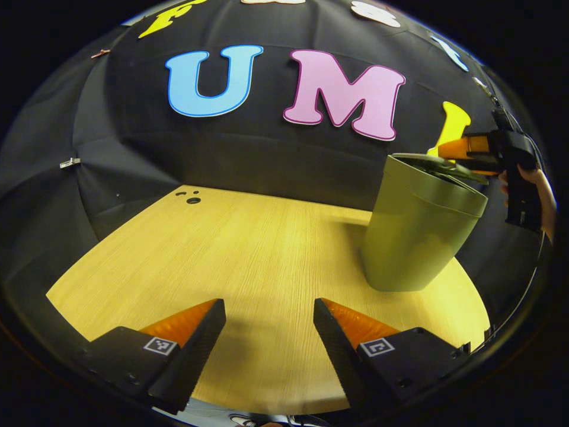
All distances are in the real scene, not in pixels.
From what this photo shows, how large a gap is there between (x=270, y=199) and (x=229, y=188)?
0.17 metres

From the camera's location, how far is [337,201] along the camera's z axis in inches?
27.12

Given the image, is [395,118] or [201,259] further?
[395,118]

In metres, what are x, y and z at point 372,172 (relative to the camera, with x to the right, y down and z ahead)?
(0.307, -0.160, 0.597)

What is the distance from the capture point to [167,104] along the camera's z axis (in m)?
0.46

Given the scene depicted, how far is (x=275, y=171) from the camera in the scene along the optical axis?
63.8 centimetres

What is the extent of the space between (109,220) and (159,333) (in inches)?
33.61

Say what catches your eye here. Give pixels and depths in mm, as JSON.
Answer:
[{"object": "wooden tabletop", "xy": [244, 249], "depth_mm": 448}, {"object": "green garbage bin", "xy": [422, 231], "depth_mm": 270}]

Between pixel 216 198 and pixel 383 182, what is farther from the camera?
pixel 216 198

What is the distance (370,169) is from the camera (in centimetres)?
59.1

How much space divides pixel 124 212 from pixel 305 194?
30.83 inches

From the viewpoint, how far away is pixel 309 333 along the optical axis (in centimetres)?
26.1

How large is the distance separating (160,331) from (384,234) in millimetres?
407

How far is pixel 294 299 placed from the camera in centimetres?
33.2

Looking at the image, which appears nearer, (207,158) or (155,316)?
(155,316)

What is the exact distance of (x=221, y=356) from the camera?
0.20 metres

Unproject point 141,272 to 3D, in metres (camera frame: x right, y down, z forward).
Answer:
(-0.308, 0.145, 0.310)

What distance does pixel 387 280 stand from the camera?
34.7cm
